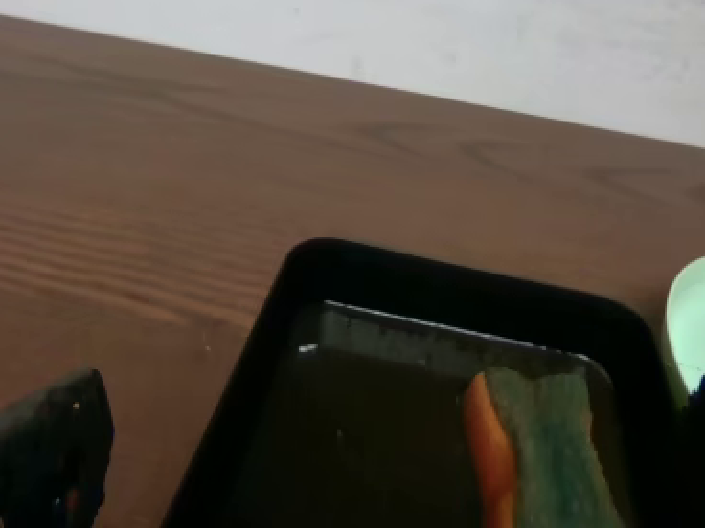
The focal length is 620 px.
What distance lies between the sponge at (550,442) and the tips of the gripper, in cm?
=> 18.0 cm
